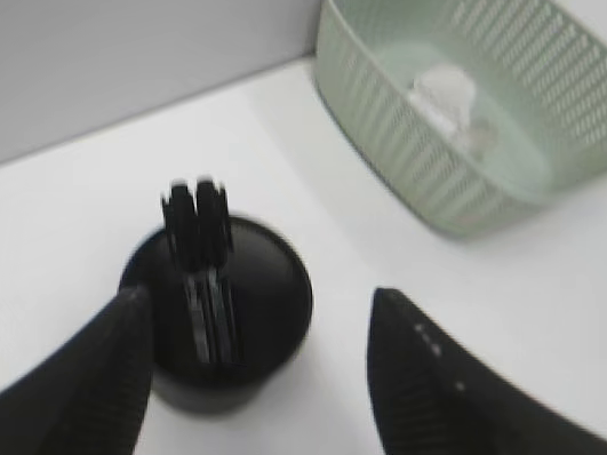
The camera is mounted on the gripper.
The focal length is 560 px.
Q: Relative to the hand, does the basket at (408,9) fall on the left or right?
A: right
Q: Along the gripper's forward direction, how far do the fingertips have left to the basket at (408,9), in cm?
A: 36.7
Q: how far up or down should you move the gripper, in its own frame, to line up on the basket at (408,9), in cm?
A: 4.0 up
